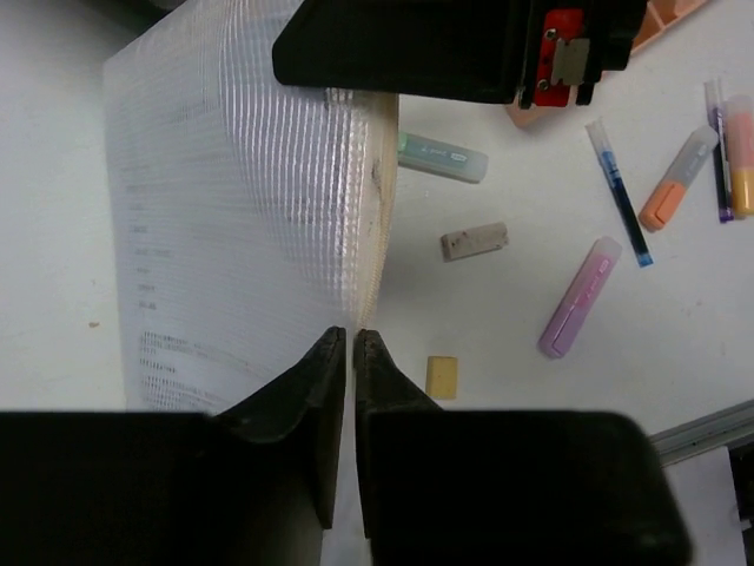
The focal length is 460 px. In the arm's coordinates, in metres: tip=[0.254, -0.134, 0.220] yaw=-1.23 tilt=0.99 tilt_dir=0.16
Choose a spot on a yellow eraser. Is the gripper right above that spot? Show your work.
Yellow eraser: at (441, 368)
Going straight down, the gripper lands at: (289, 330)
Offset right in the image ≈ 0.119 m
Offset up in the image ≈ -0.029 m
Image right, in the arm's axes = (cos(yaw), sin(yaw)) = (cos(-1.23), sin(-1.23)) = (0.334, -0.942)
Image up, in the arm's axes = (-sin(yaw), cos(yaw)) = (0.942, 0.334)
Move = offset right × image right + offset up × image up = 0.119 × (0.334, -0.942) + (-0.029) × (0.942, 0.334) = (0.012, -0.122) m
Target = tip + move = (0.254, -0.134) + (0.012, -0.122) = (0.266, -0.256) m
Length of the move = √(0.012² + (-0.122)²) = 0.123 m
Lined up (within 0.02 m)? 0.123 ≥ 0.02, so no
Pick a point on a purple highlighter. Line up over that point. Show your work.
Purple highlighter: at (561, 333)
Going straight down, the gripper lands at: (289, 330)
Offset right in the image ≈ 0.227 m
Offset up in the image ≈ -0.002 m
Image right, in the arm's axes = (cos(yaw), sin(yaw)) = (cos(-1.23), sin(-1.23)) = (0.334, -0.942)
Image up, in the arm's axes = (-sin(yaw), cos(yaw)) = (0.942, 0.334)
Move = offset right × image right + offset up × image up = 0.227 × (0.334, -0.942) + (-0.002) × (0.942, 0.334) = (0.074, -0.215) m
Target = tip + move = (0.254, -0.134) + (0.074, -0.215) = (0.328, -0.349) m
Length of the move = √(0.074² + (-0.215)²) = 0.227 m
Lined up before the move (within 0.02 m)? 0.227 ≥ 0.02, so no
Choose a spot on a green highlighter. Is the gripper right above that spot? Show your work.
Green highlighter: at (422, 153)
Going straight down, the gripper lands at: (289, 330)
Offset right in the image ≈ 0.100 m
Offset up in the image ≈ 0.142 m
Image right, in the arm's axes = (cos(yaw), sin(yaw)) = (cos(-1.23), sin(-1.23)) = (0.334, -0.942)
Image up, in the arm's axes = (-sin(yaw), cos(yaw)) = (0.942, 0.334)
Move = offset right × image right + offset up × image up = 0.100 × (0.334, -0.942) + 0.142 × (0.942, 0.334) = (0.167, -0.047) m
Target = tip + move = (0.254, -0.134) + (0.167, -0.047) = (0.421, -0.181) m
Length of the move = √(0.167² + (-0.047)²) = 0.173 m
Lined up (within 0.02 m)? 0.173 ≥ 0.02, so no
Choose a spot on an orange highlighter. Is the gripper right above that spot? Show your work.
Orange highlighter: at (661, 206)
Going straight down, the gripper lands at: (289, 330)
Offset right in the image ≈ 0.329 m
Offset up in the image ≈ 0.112 m
Image right, in the arm's axes = (cos(yaw), sin(yaw)) = (cos(-1.23), sin(-1.23)) = (0.334, -0.942)
Image up, in the arm's axes = (-sin(yaw), cos(yaw)) = (0.942, 0.334)
Move = offset right × image right + offset up × image up = 0.329 × (0.334, -0.942) + 0.112 × (0.942, 0.334) = (0.215, -0.273) m
Target = tip + move = (0.254, -0.134) + (0.215, -0.273) = (0.469, -0.407) m
Length of the move = √(0.215² + (-0.273)²) = 0.347 m
Lined up (within 0.02 m)? 0.347 ≥ 0.02, so no
